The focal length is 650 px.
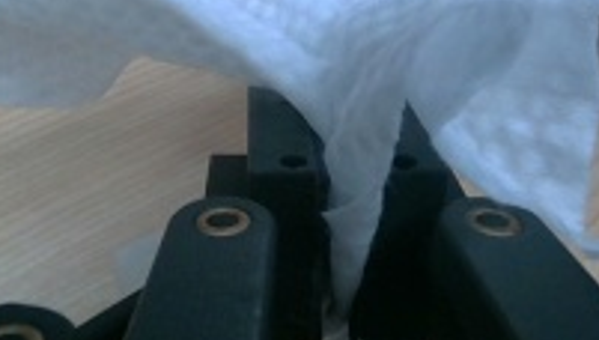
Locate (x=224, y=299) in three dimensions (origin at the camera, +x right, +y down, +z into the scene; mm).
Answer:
(-7, 12, 62)

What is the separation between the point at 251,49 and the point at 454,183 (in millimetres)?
34

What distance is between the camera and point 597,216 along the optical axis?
18.5 cm

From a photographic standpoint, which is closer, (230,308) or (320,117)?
(230,308)

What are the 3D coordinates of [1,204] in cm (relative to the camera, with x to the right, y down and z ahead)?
(-7.7, 0.9, 16.3)

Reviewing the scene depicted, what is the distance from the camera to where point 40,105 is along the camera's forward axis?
0.425 feet

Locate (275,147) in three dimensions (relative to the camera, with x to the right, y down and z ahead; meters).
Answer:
(-0.003, -0.003, 0.087)

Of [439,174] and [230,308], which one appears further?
[439,174]

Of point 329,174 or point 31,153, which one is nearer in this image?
point 329,174

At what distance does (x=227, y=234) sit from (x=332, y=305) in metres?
0.02

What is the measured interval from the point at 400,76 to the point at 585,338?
3.7 centimetres

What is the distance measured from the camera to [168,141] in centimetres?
17.9

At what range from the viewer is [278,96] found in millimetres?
98

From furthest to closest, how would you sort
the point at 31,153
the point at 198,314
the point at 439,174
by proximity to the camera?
the point at 31,153, the point at 439,174, the point at 198,314

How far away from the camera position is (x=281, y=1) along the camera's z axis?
9.5 cm

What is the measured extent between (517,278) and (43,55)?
0.282ft

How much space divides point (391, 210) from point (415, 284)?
0.01 meters

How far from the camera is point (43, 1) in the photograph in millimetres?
94

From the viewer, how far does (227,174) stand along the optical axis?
0.09 meters

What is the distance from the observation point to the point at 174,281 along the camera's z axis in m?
0.06

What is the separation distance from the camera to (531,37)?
3.44 inches

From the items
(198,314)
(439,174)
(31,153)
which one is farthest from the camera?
(31,153)
